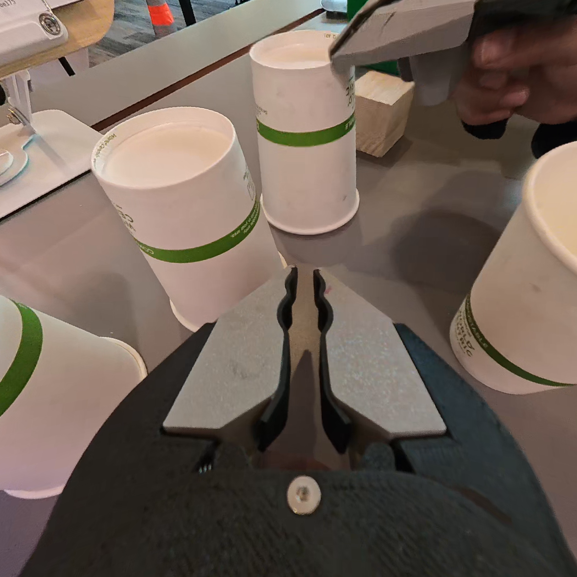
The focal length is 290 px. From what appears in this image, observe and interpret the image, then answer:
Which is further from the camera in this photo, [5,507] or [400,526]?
[5,507]

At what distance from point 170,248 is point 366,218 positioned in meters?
0.169

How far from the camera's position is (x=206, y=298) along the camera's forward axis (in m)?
0.169

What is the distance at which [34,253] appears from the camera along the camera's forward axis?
25.9cm

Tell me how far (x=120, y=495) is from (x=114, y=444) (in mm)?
11

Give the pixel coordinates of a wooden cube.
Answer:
(382, 114)

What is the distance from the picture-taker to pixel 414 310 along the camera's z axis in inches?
7.60

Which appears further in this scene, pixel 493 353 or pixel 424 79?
pixel 424 79

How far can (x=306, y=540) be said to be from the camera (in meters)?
0.043

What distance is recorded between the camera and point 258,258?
168 millimetres

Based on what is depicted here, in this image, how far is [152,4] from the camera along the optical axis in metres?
1.424

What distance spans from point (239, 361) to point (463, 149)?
1.071 ft

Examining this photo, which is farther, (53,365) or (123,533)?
(53,365)

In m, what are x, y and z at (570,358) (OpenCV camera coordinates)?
(0.109, 0.027, 0.102)

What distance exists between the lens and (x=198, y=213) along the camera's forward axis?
127mm

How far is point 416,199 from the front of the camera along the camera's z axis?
25.3 cm

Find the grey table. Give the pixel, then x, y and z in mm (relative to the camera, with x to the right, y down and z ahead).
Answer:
(427, 184), at (132, -98, 263)

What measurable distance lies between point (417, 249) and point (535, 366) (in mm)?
123

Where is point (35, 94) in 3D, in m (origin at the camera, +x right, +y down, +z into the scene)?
(-0.349, -0.269, 0.431)
